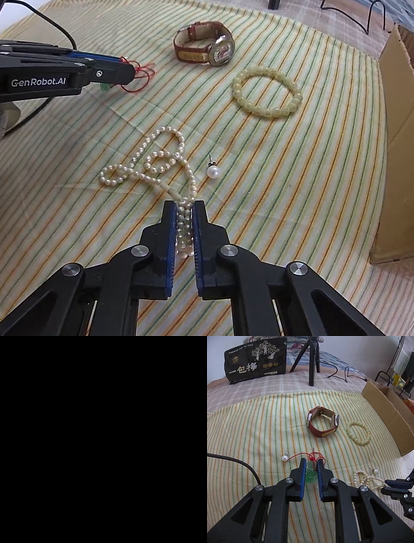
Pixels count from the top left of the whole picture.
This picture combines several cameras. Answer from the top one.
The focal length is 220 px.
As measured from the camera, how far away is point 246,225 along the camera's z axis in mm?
131

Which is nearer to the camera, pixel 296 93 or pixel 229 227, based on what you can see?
pixel 229 227

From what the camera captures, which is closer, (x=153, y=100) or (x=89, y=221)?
(x=89, y=221)

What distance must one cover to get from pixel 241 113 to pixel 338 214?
102mm

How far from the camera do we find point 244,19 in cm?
23.1

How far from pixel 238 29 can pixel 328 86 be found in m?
0.12

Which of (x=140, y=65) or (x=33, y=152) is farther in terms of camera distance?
(x=140, y=65)

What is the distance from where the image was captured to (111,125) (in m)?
0.16

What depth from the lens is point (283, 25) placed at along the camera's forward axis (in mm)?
221

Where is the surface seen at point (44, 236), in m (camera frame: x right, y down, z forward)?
(-0.115, 0.053, 0.126)

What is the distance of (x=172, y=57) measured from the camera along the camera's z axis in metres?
0.20

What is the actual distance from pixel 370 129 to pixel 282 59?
0.11 meters

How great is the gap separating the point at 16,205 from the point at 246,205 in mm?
181

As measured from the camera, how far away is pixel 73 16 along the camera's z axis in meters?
0.26

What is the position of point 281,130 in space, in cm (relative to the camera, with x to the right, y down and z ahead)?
(5.6, -2.6, 15.9)

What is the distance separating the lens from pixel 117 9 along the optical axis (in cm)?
26.1

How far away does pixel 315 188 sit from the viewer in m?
0.14
